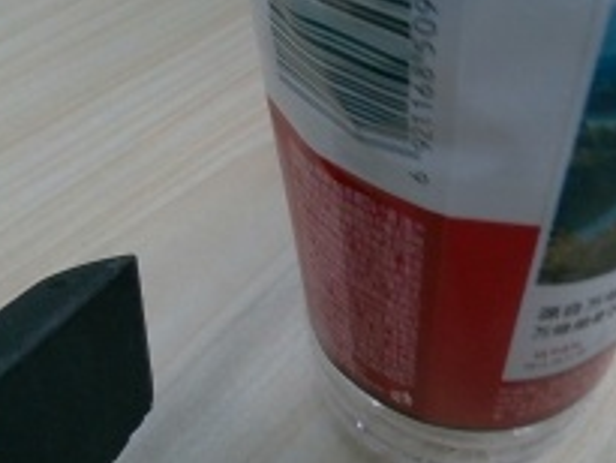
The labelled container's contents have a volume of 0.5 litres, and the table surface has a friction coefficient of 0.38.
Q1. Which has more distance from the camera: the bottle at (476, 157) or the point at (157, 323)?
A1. The point at (157, 323)

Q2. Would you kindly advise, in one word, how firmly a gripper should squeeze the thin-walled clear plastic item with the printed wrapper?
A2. Gently

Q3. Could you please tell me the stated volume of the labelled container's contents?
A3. 0.5 litres

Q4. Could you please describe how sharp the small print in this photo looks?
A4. Blurry and hard to read

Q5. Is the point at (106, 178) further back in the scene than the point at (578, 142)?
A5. Yes

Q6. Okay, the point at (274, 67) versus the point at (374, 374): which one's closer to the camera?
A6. The point at (274, 67)

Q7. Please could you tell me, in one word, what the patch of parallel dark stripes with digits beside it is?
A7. Barcode

